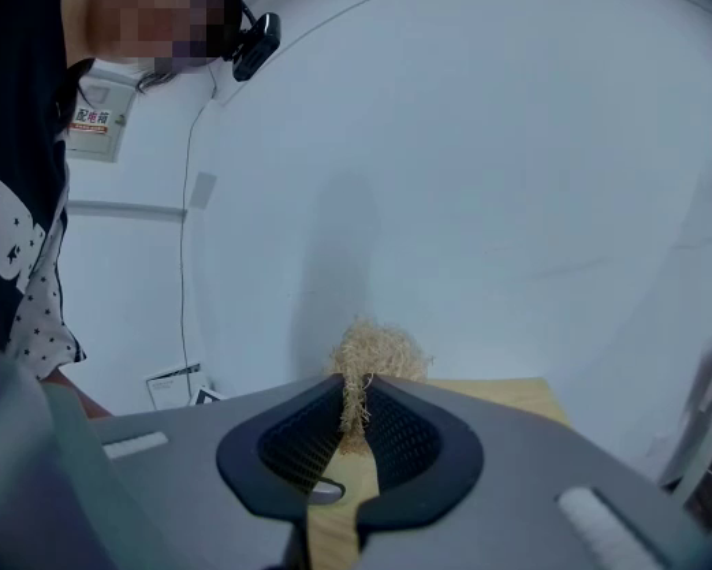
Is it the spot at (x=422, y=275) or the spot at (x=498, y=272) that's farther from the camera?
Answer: the spot at (x=422, y=275)
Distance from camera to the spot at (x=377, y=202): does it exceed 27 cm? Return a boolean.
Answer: true
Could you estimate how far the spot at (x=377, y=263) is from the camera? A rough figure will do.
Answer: ~53 cm
